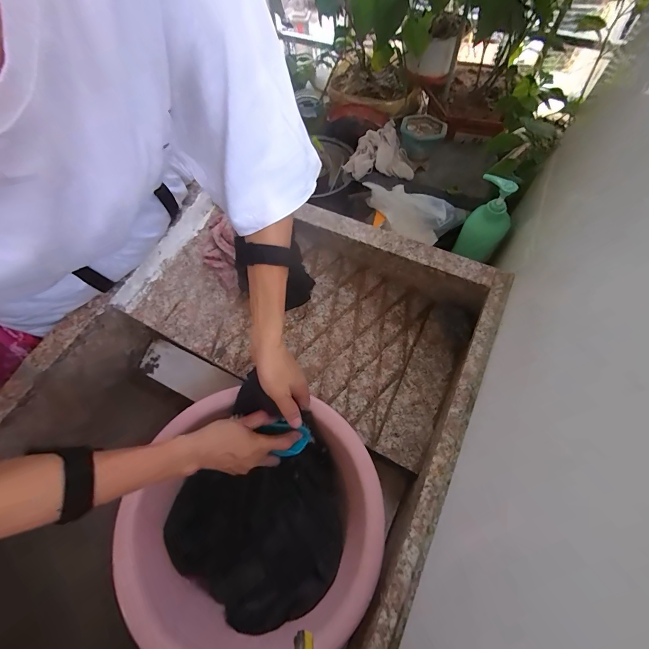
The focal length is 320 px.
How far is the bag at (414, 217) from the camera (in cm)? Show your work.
Edge pixels: (362, 183), (464, 220)
Real span ~ 22.3 cm
Span in pixels = sqrt((464 - 362)**2 + (220 - 183)**2) = 109 px
Distance from the camera = focal length * real span / span in pixels = 320 * 22.3 / 109 = 65.5 cm
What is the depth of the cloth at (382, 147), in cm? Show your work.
Edge pixels: (342, 168), (412, 168)
Real span ~ 15.4 cm
Span in pixels = 412 - 342 = 70 px
Distance from the camera = focal length * real span / span in pixels = 320 * 15.4 / 70 = 70.4 cm
